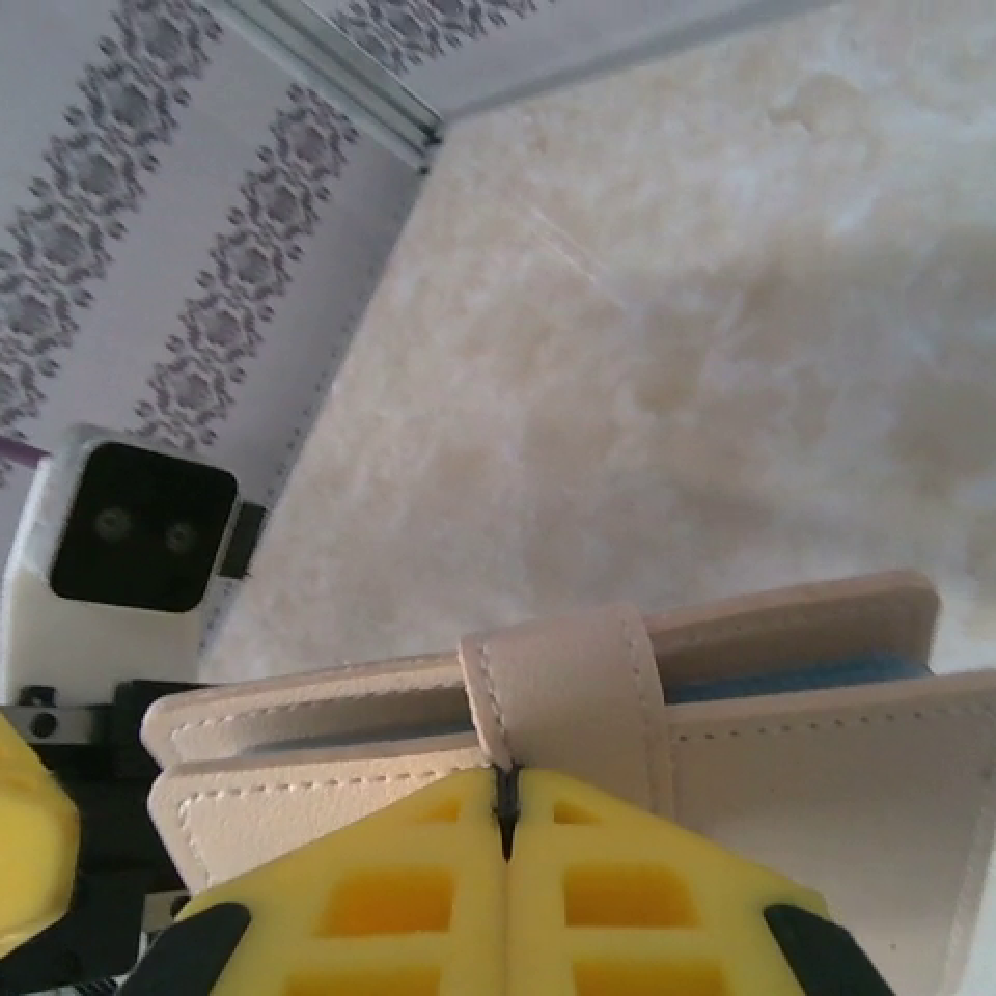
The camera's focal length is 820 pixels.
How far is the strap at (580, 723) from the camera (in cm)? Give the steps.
True size ≈ 2.1 cm
Edges: (481, 743), (662, 707)
Size in pixels = √((662 − 481)² + (743 − 707)²) = 185 px
Distance from the camera = focal length × true size / size in pixels = 820 × 2.1 / 185 = 9.3 cm
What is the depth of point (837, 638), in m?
0.099
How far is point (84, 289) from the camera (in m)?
0.632
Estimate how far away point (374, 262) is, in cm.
76.2
